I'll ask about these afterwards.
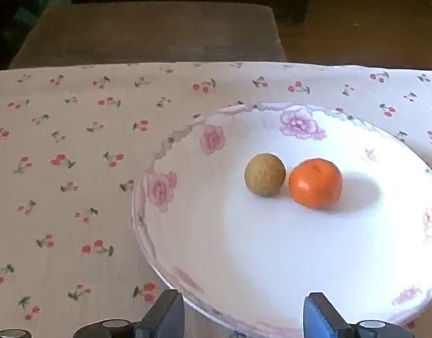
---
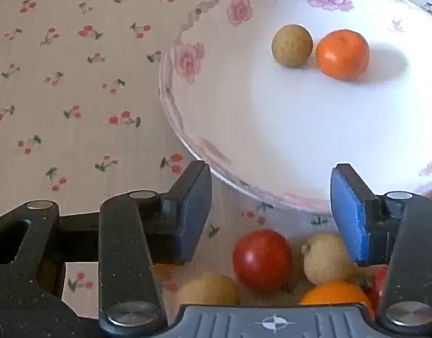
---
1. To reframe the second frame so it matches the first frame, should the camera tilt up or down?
up
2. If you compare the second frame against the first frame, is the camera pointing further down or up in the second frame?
down
